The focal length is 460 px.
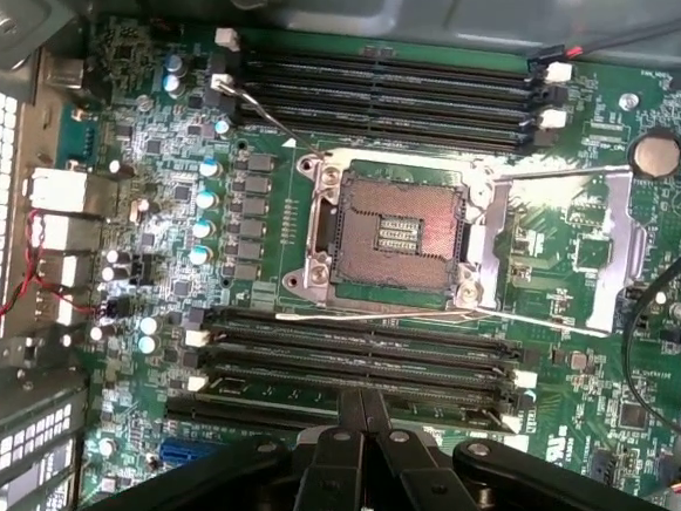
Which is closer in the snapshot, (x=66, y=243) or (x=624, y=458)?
(x=66, y=243)

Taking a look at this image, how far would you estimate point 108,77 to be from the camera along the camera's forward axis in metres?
0.22

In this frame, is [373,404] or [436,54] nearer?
[373,404]

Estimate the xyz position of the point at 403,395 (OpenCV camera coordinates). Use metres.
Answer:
(0.030, 0.066, 0.217)

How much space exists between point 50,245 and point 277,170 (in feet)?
0.34

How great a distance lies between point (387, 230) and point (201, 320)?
0.10 metres

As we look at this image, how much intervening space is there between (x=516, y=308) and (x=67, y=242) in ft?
0.67

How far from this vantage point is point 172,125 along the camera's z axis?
223 mm

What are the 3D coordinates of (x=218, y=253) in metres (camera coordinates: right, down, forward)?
(-0.059, -0.001, 0.222)

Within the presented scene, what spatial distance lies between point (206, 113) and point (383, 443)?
0.583ft

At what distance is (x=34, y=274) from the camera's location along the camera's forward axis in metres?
0.20

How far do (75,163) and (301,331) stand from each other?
134mm

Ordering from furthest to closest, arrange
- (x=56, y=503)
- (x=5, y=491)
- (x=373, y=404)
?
(x=56, y=503), (x=5, y=491), (x=373, y=404)

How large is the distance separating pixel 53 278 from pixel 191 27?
0.14 meters

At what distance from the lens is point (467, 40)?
213 mm

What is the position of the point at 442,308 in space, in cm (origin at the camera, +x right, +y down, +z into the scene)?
(4.8, 2.5, 21.9)

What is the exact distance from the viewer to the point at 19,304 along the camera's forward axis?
19.5 cm

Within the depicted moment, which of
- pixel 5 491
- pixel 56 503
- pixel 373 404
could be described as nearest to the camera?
pixel 373 404

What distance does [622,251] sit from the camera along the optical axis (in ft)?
0.52

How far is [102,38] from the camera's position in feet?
0.73

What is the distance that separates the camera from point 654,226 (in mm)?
218

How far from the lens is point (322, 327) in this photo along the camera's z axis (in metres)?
0.22

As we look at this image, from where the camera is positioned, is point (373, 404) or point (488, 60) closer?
point (373, 404)
